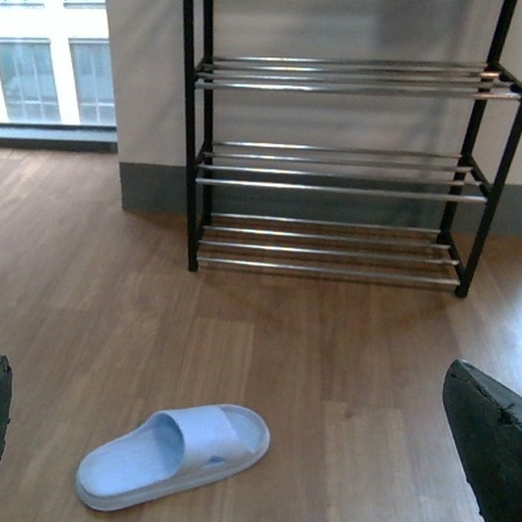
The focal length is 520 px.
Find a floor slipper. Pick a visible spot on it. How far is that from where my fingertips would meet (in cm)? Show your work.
Where the fingertips would meet: at (226, 374), depth ≈ 10.0 cm
Floor slipper: at (189, 447), depth ≈ 63.5 cm
Ahead = object depth - fingertip depth = 63.5 - 10.0 = 53.5 cm
Right of the fingertips ≈ -0.3 cm
Down from the fingertips ≈ 21.0 cm
Straight-line distance = √(ahead² + right² + down²) = √(53.5² + (-0.3)² + 21.0²) = 57.5 cm
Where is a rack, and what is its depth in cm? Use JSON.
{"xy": [404, 256], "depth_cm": 104.8}
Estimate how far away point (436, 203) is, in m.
1.121
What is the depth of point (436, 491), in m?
0.625
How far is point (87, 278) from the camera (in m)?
1.009
